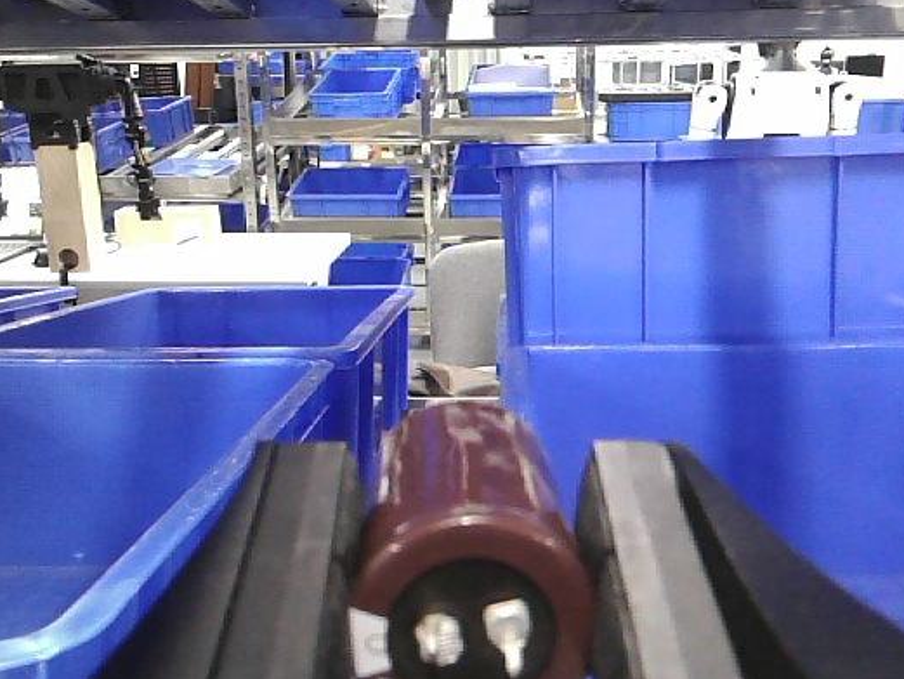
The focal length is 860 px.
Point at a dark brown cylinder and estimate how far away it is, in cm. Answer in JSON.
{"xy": [469, 540], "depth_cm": 9.3}
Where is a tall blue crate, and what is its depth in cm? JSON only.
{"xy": [727, 228], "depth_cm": 59.5}
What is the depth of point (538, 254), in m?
0.617
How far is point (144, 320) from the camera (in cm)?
102.5
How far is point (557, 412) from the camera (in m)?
0.590
